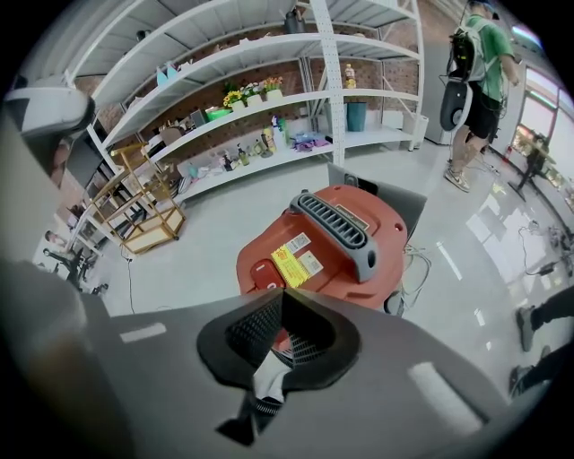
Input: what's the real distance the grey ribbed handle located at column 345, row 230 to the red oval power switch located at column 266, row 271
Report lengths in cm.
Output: I get 10.5 centimeters.
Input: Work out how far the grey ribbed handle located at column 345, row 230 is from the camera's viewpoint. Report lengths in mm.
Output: The grey ribbed handle located at column 345, row 230 sits about 134 millimeters away.
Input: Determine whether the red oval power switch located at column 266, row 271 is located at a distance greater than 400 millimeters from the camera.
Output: No
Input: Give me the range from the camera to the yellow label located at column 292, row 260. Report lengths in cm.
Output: It's 16.8 centimeters away.
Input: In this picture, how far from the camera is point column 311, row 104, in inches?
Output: Its depth is about 42.4 inches.
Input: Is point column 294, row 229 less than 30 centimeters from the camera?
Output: Yes
